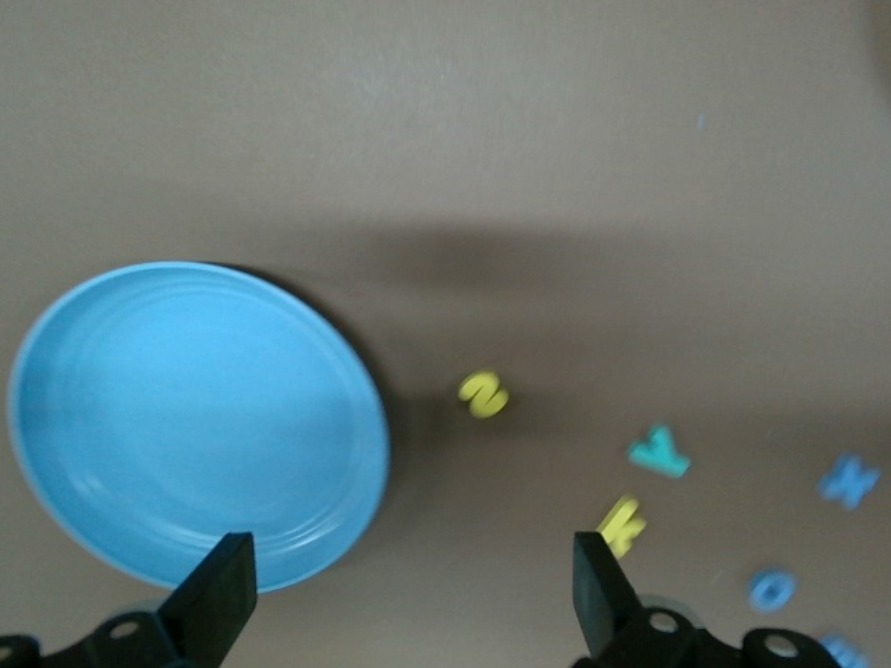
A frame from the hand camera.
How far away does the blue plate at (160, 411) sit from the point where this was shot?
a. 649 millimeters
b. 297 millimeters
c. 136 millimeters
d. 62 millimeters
b.
